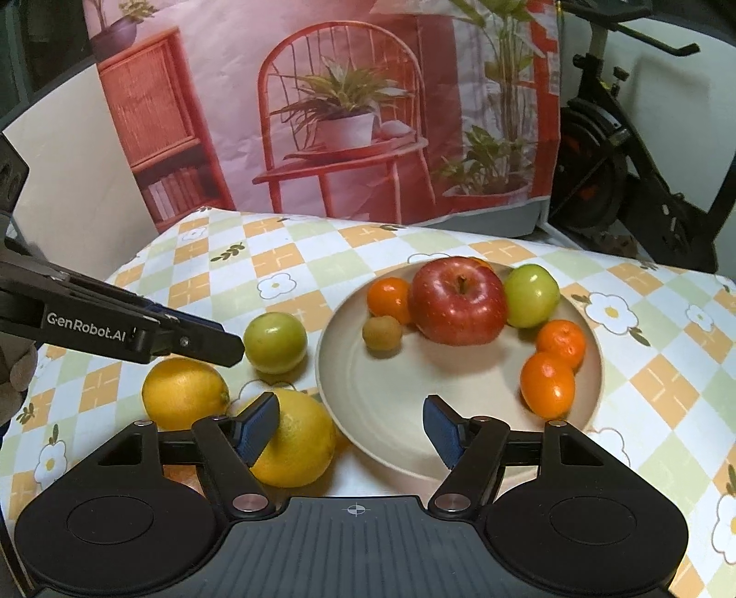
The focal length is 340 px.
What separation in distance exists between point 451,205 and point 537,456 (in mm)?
1004

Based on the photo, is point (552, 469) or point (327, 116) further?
point (327, 116)

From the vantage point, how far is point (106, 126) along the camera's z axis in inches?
29.39

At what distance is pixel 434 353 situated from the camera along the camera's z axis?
245 millimetres

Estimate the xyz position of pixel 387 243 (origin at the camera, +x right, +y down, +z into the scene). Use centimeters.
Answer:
(4.0, -8.8, 38.0)

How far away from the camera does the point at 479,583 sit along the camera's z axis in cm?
3.6

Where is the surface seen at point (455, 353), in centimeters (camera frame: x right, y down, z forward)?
(7.5, 2.3, 24.3)

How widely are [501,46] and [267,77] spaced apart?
2.128 ft

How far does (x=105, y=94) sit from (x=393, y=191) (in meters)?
0.797

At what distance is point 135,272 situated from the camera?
44.1cm

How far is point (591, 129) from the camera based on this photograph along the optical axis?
786 millimetres

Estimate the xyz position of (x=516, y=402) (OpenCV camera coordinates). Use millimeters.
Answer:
(107, 52, 203)

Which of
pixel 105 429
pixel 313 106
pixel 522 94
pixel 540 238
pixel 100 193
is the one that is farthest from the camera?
pixel 540 238

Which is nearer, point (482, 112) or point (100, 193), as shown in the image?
point (482, 112)

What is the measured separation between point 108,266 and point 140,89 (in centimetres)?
74.8

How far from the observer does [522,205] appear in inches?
41.90

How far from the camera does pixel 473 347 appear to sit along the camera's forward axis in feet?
0.798

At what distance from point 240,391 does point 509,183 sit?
3.451ft

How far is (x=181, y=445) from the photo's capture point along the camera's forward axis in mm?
82

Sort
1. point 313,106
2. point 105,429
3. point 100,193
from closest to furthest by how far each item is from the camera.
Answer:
point 105,429 → point 313,106 → point 100,193

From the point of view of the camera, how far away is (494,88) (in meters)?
0.747

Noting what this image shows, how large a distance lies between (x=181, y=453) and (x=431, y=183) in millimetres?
968

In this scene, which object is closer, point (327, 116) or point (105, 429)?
point (105, 429)
